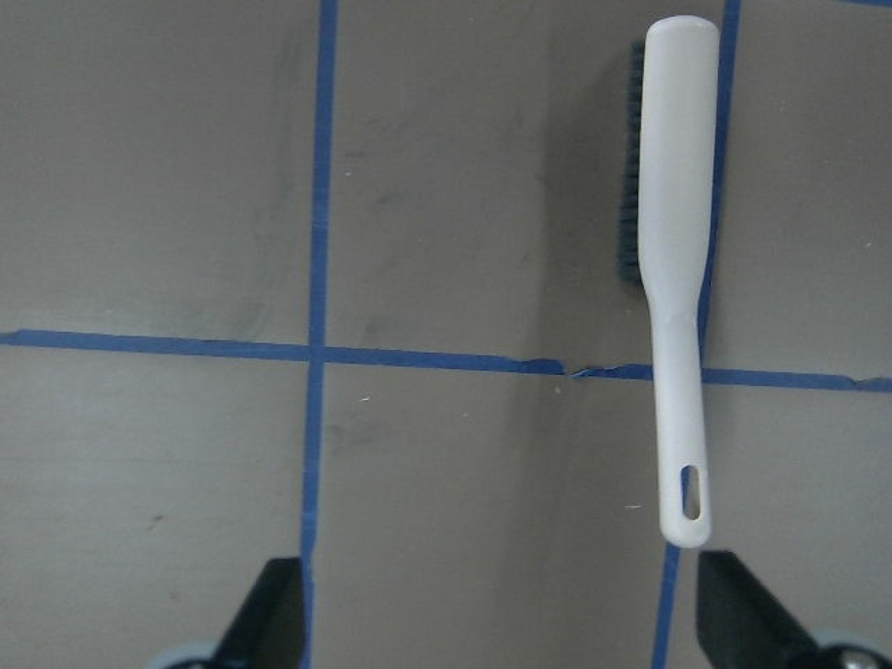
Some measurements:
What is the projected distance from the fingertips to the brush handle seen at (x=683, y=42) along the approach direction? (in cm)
Approx. 18.9cm
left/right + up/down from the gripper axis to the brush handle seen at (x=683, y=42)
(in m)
Right: 0.108m, then up: 0.193m
